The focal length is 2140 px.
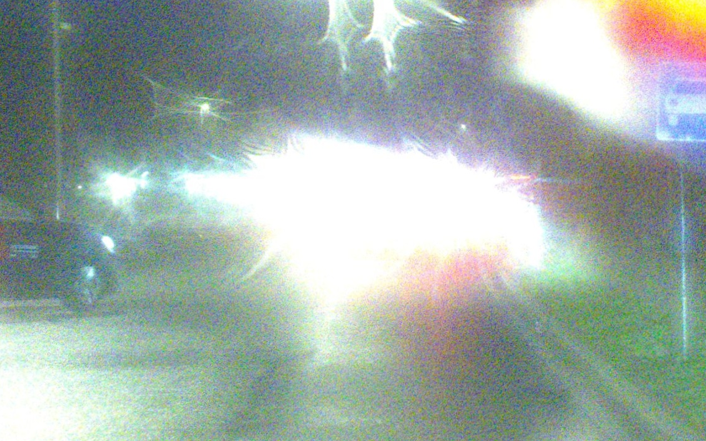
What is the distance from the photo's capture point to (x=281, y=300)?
7731 centimetres

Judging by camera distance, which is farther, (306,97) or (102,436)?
(306,97)

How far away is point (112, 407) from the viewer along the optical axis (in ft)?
47.1

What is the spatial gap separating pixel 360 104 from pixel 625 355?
201 ft

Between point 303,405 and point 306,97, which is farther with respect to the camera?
point 306,97

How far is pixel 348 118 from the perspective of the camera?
254 feet

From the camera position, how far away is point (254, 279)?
7717cm

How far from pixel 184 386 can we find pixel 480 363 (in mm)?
3052

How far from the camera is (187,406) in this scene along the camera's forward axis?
1451cm

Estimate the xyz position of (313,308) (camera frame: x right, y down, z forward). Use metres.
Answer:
(-1.42, 3.16, 77.33)

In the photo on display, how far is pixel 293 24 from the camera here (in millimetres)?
77006

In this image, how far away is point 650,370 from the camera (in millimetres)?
16474

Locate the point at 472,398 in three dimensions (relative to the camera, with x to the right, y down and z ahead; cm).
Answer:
(86, 127, 1535)

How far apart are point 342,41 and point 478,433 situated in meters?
64.2

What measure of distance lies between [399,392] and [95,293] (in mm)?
9702

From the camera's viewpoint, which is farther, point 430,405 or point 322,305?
point 322,305

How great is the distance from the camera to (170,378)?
16558mm

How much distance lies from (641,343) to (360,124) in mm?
59339

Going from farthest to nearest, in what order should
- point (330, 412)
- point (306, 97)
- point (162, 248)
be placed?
point (306, 97) > point (162, 248) > point (330, 412)

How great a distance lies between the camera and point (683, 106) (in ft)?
53.3

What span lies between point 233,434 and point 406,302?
6418 centimetres

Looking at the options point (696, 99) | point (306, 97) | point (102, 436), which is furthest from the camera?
point (306, 97)

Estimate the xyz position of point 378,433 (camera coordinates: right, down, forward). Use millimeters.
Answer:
(157, 1309, 13241)
